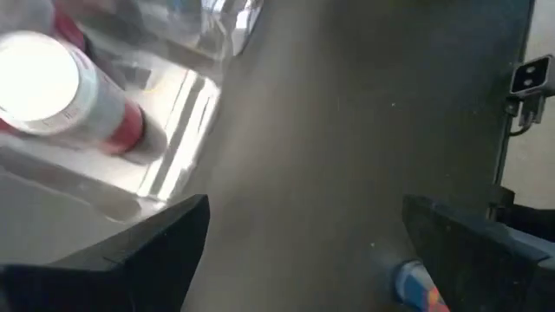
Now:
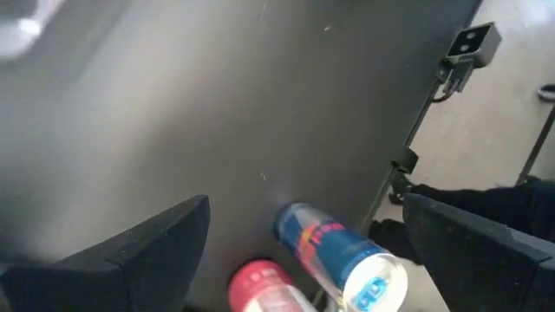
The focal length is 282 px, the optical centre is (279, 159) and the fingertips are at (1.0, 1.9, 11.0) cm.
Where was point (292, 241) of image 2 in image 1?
[418, 303]
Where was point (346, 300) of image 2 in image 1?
out of view
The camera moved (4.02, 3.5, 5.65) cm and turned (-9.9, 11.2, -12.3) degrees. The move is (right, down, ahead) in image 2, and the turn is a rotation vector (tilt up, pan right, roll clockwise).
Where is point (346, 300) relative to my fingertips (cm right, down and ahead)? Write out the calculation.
Same point in image 1: out of view, so can't triangulate
Depth: about 17.9 cm
Right of the camera = (x - centre x) * depth / focal length = (346 - 279) * 17.9 / 282 = 4.3 cm
Down from the camera = (y - centre y) * depth / focal length = (300 - 159) * 17.9 / 282 = 8.9 cm
Offset = (right, down, depth) - fingertips = (4.3, 8.9, 17.9) - (1.0, 1.9, 11.0) = (3.3, 7.0, 6.9) cm
If I closed now, would that point be between the fingertips? no
